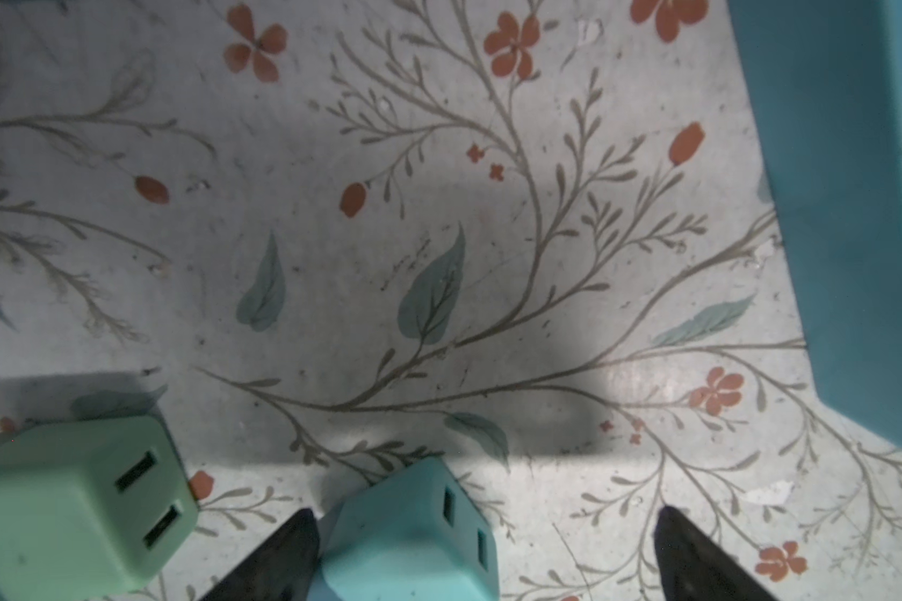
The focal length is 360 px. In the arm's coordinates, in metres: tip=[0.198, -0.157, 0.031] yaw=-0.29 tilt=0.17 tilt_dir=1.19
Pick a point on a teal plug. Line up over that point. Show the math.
Teal plug: pixel (81, 504)
Where the gripper would land: (480, 469)
Error right in the picture ≈ -0.097 m
Error up in the picture ≈ 0.011 m (measured parallel to the ground, though from here the point appears below the landing spot)
Picture right, in the arm's axes = (cos(yaw), sin(yaw)) = (cos(-0.29), sin(-0.29)) = (0.958, -0.286)
Picture up, in the arm's axes = (-sin(yaw), cos(yaw)) = (0.286, 0.958)
Move = error right × picture right + error up × picture up = -0.097 × (0.958, -0.286) + 0.011 × (0.286, 0.958) = (-0.090, 0.038) m
Target = tip + move = (0.198, -0.157) + (-0.090, 0.038) = (0.108, -0.119) m
Length of the move = √((-0.090)² + 0.038²) = 0.098 m
Already lined up (within 0.02 m)? 0.098 ≥ 0.02, so no
